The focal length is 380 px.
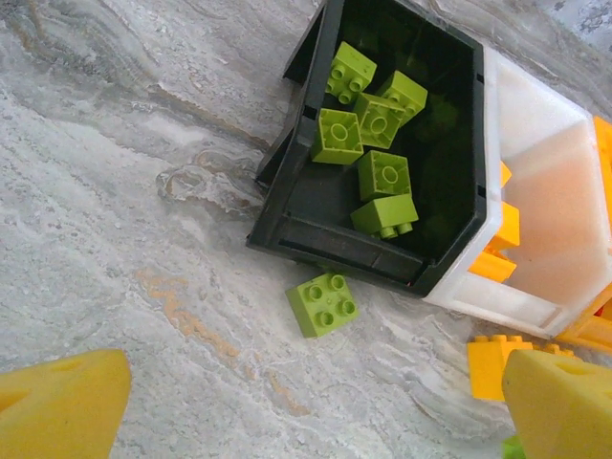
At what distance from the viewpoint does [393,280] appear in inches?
9.02

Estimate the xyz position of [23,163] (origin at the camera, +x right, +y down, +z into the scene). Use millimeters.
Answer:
(-149, -35, 193)

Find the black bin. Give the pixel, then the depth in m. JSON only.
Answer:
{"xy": [308, 234], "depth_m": 0.206}

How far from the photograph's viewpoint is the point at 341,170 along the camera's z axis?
27.6cm

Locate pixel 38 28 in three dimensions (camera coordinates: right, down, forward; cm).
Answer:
(-15.8, -11.8, 21.6)

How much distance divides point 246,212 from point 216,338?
7.8cm

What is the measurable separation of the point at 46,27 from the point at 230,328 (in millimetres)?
207

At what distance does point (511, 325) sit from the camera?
0.266m

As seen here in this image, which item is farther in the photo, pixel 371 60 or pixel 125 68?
pixel 371 60

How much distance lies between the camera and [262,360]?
0.215 m

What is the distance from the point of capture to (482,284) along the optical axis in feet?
0.803

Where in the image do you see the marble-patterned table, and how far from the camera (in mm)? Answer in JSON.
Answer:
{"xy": [115, 239], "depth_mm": 201}

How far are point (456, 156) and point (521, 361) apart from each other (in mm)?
180

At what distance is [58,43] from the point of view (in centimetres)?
21.9

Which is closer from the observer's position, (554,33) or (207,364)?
(207,364)

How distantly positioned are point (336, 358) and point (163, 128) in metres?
0.178

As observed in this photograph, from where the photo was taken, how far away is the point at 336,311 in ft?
0.729

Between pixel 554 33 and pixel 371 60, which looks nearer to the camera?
pixel 371 60

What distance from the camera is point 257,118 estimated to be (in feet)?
0.859
